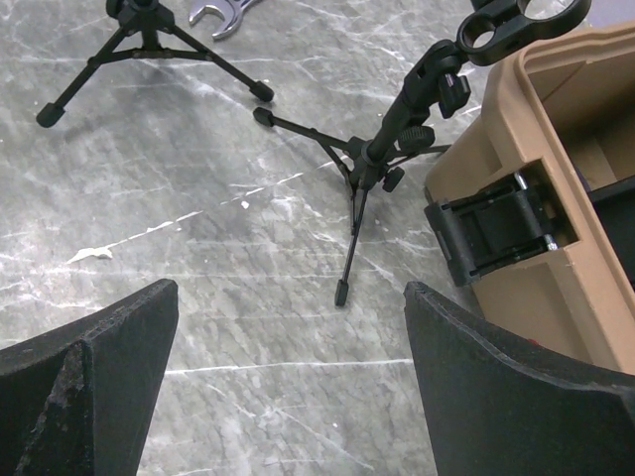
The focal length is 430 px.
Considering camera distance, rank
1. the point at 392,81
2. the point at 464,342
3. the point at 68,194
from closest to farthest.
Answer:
the point at 464,342
the point at 68,194
the point at 392,81

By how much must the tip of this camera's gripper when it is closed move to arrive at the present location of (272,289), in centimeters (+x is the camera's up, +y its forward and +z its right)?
(-2.6, 22.3, -2.9)

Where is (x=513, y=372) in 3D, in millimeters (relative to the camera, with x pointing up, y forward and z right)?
(-22, 72, 32)

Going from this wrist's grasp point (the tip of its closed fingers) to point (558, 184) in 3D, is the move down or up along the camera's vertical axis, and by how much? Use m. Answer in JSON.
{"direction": "up", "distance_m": 0.047}

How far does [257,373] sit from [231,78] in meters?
0.27

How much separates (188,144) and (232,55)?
104mm

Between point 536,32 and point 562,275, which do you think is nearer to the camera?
point 536,32

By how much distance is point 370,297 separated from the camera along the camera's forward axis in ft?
1.26

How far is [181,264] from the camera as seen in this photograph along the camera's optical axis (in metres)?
0.36

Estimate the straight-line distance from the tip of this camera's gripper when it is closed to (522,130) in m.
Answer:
0.17

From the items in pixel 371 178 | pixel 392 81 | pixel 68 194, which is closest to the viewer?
pixel 371 178

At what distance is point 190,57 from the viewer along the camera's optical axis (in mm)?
392

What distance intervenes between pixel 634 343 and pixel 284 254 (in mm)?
251

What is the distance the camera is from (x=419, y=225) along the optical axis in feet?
1.34

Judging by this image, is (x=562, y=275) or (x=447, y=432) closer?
(x=447, y=432)

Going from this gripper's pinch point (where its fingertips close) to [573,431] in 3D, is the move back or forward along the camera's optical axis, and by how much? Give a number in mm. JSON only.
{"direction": "back", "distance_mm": 93}

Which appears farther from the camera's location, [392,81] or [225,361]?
[392,81]

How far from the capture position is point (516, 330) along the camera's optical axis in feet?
1.12

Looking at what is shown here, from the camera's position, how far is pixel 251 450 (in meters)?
0.34

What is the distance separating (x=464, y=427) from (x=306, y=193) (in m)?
0.32

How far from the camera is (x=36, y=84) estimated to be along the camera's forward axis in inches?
14.92

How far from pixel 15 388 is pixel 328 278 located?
0.32 metres

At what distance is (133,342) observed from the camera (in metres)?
0.11

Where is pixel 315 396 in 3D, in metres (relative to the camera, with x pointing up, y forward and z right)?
(-0.131, 0.357, -0.002)

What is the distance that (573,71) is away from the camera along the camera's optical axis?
0.932ft

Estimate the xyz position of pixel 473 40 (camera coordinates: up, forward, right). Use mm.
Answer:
(99, 217, 78)

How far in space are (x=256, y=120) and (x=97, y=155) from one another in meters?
0.14
